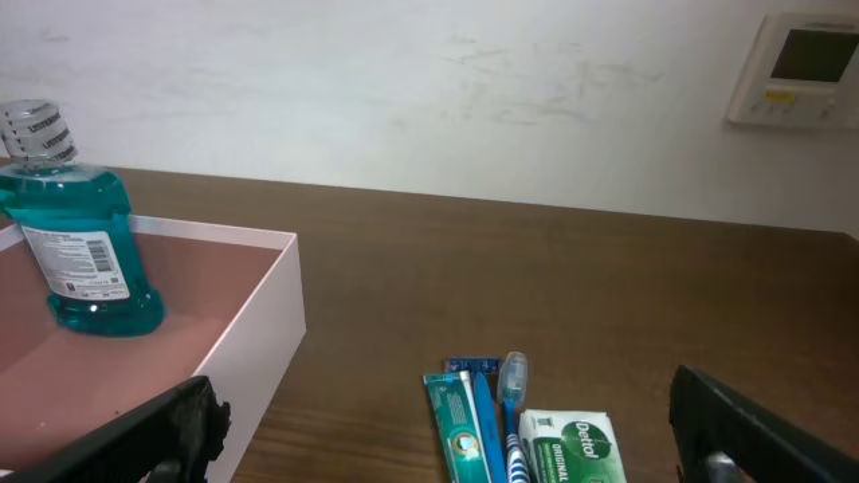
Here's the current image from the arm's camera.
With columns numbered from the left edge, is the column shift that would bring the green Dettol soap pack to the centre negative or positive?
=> Negative.
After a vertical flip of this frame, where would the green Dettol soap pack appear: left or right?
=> Right.
